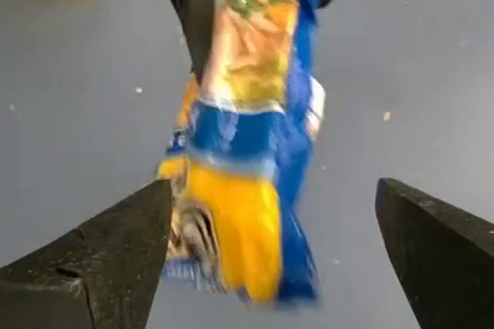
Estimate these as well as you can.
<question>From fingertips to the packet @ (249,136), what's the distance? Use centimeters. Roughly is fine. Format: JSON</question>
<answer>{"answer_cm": 2}</answer>
